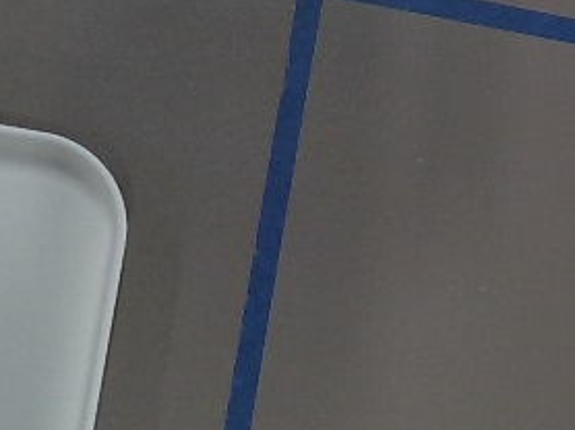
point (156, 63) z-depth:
0.37 m
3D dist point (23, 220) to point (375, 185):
0.14 m
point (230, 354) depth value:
0.36 m
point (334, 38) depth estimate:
0.38 m
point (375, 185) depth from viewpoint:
0.38 m
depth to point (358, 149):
0.38 m
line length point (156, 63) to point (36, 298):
0.10 m
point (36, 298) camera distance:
0.35 m
